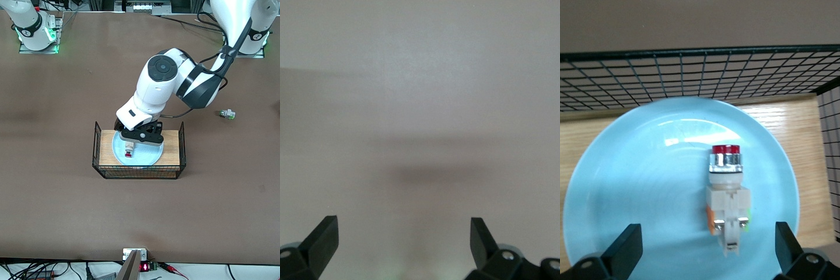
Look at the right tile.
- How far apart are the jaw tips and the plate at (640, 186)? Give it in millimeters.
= 84
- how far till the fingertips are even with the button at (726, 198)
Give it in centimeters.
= 2.6
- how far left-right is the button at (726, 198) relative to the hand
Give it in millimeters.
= right 12
